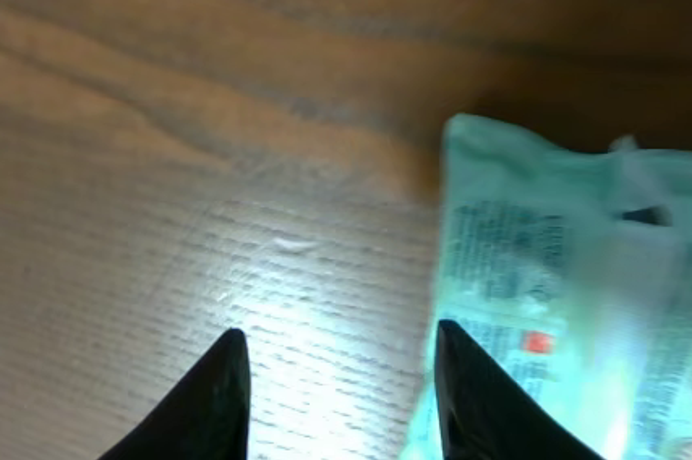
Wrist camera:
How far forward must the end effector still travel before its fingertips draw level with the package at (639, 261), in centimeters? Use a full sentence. Only counting the approach direction, the package at (639, 261) is forward of the fingertip plane by 3.0 cm.
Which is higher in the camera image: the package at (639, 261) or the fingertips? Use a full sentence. The package at (639, 261) is higher in the camera image.
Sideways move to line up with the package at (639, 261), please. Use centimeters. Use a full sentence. The left-right offset of the package at (639, 261) with respect to the end effector is 7.1 cm right.
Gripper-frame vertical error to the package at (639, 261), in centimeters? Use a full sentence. The gripper's vertical error to the package at (639, 261), expressed in its own frame, is 0.4 cm up.
